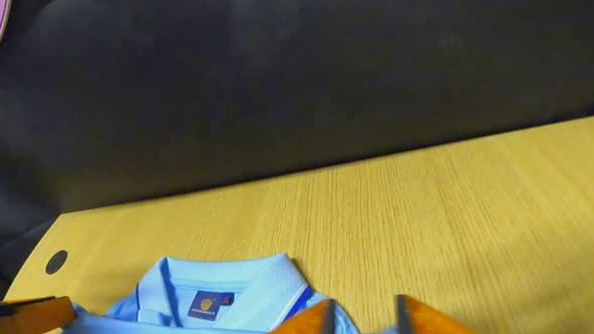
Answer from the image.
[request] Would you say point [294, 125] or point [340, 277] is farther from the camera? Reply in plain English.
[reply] Point [294, 125] is deeper.
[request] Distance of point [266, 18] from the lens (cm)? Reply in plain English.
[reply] The depth is 25.1 centimetres.
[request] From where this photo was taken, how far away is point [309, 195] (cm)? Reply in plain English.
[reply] I'd say 32.4 centimetres.
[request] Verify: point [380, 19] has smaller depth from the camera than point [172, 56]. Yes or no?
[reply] Yes.
